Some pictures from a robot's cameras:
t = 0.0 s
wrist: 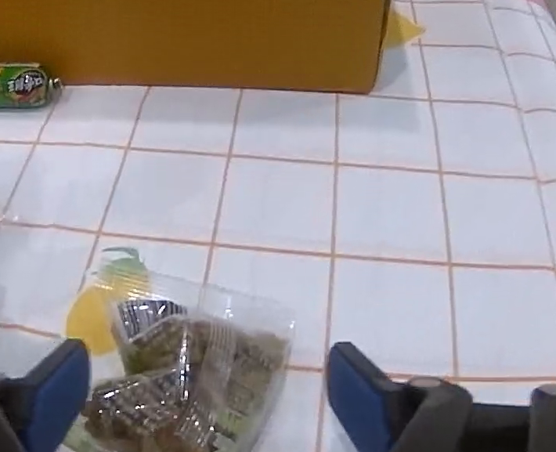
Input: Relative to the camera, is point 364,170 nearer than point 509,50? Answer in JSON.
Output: {"result": true}
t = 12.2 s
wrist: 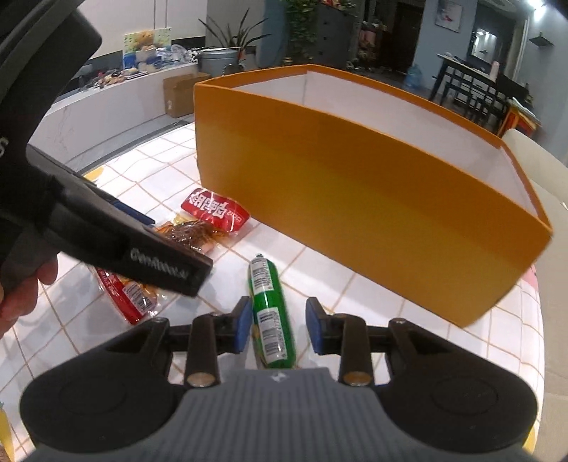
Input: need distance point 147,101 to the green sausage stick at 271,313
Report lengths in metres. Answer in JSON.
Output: {"result_m": 1.680}
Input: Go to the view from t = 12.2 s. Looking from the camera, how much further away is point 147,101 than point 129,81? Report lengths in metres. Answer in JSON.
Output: {"result_m": 0.187}
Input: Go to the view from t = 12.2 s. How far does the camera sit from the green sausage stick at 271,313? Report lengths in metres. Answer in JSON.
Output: {"result_m": 0.128}
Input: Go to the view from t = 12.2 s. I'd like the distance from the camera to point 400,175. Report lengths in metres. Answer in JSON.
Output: {"result_m": 0.141}
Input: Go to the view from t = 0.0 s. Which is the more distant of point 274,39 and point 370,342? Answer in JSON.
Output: {"result": "point 274,39"}
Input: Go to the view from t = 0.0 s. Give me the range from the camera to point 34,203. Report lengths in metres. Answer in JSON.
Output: {"result_m": 0.244}
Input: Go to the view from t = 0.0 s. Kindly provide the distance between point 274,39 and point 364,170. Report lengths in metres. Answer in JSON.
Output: {"result_m": 0.073}
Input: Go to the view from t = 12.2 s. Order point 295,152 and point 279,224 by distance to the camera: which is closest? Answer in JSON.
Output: {"result": "point 295,152"}
